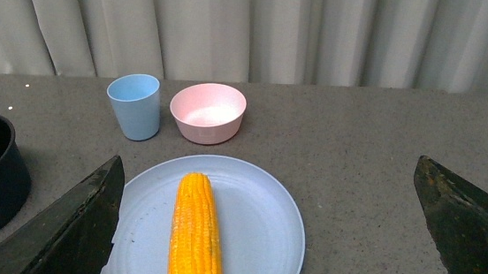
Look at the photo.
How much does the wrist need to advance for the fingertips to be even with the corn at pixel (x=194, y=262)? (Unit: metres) Ignoring sideways offset, the corn at pixel (x=194, y=262) is ahead of the fingertips along the tool axis by 0.119 m.
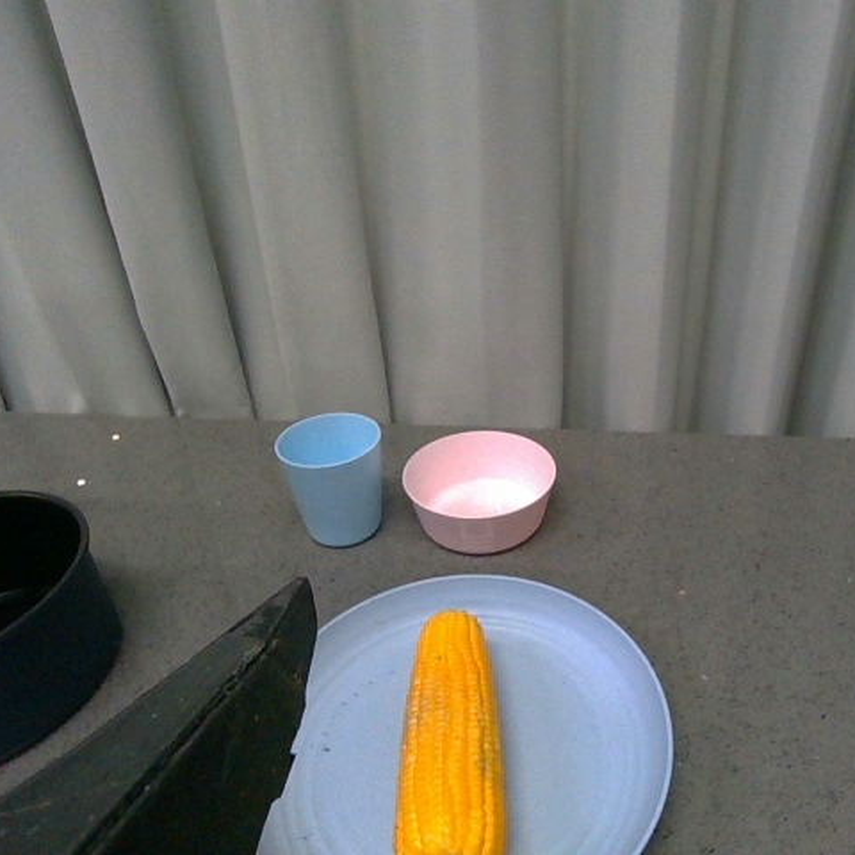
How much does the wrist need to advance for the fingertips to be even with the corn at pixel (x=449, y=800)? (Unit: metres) Ignoring sideways offset, the corn at pixel (x=449, y=800) is ahead of the fingertips along the tool axis by 0.115 m.
